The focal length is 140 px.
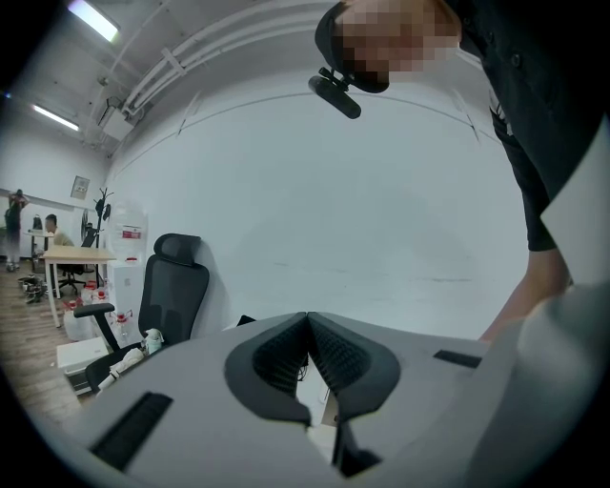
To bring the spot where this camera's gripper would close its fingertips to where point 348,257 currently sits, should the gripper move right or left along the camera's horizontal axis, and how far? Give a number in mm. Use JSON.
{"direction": "right", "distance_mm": 162}

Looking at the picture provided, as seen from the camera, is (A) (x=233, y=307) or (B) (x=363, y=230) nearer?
(B) (x=363, y=230)

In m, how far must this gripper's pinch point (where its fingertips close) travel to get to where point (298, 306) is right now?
0.523

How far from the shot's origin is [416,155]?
51.8 cm

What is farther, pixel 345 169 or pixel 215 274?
pixel 215 274

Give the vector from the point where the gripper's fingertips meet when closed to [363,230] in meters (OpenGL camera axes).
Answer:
(0.225, 0.110, -0.446)

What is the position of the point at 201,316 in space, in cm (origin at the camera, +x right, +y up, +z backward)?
(-60.1, -42.1, -66.6)

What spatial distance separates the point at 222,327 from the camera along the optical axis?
25.06 inches

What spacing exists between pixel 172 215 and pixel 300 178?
0.898 metres

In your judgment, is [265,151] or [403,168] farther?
[265,151]

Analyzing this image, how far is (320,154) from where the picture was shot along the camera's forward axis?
0.601 metres

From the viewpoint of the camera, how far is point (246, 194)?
0.659m

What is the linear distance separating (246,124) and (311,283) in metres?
0.987

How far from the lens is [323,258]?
580 millimetres

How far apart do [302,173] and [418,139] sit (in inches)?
24.75

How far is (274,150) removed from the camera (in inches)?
25.42

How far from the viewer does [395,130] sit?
53.8cm

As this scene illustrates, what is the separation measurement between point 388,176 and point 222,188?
827 millimetres

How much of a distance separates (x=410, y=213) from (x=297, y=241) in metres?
0.496

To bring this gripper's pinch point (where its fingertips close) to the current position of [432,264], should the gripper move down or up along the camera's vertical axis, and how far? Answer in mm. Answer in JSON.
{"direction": "down", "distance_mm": 35}

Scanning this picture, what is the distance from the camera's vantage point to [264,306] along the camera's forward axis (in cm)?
61.1

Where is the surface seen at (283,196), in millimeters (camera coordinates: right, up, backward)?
(-101, 213, -624)

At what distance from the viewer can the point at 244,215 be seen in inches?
25.75

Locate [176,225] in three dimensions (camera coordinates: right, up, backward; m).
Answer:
(-0.843, 0.122, -0.746)

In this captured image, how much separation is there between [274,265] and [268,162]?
505 mm
